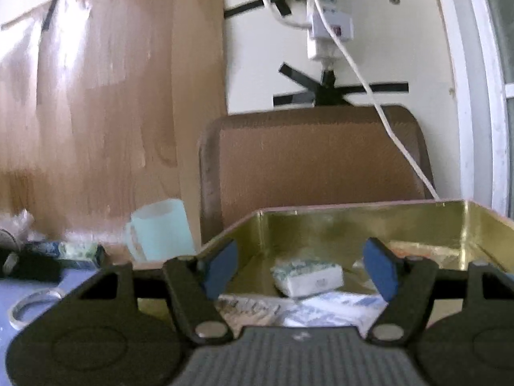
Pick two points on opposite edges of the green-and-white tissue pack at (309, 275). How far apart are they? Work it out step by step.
Physical span ~ 6.9 cm
Opposite edges: (274, 281), (343, 271)
Span in the image = sqrt((343 - 274)**2 + (281 - 271)**2) = 70 px
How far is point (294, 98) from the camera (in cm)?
46.0
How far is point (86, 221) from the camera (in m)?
0.440
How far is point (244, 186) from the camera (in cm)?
43.1
